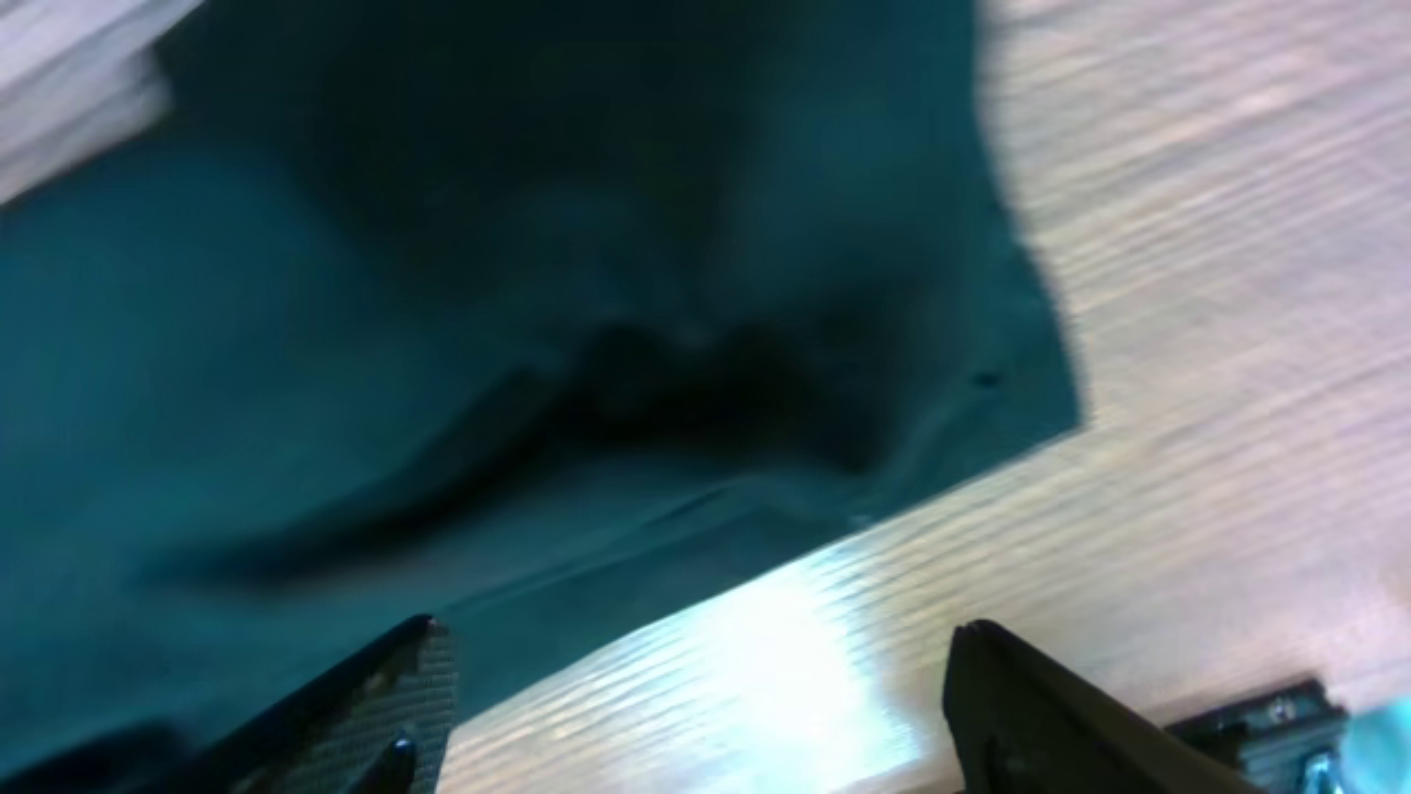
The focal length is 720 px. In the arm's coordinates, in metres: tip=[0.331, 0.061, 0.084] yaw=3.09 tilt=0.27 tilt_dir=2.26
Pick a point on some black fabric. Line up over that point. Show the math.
Black fabric: pixel (536, 309)
Going straight down, the gripper lands at: (630, 321)
Gap right in the image ≈ -0.021 m
Gap up in the image ≈ 0.005 m
Image right, in the arm's axes = (cos(yaw), sin(yaw)) = (cos(3.09), sin(3.09)) = (-0.999, 0.052)
Image up, in the arm's axes = (-sin(yaw), cos(yaw)) = (-0.052, -0.999)
Move = gap right × image right + gap up × image up = -0.021 × (-0.999, 0.052) + 0.005 × (-0.052, -0.999) = (0.021, -0.006) m
New position = tip + move = (0.331, 0.061) + (0.021, -0.006) = (0.352, 0.055) m
Length of the move = √(0.021² + (-0.006)²) = 0.022 m
Lined up before the move (within 0.02 m)? 0.022 ≥ 0.02, so no
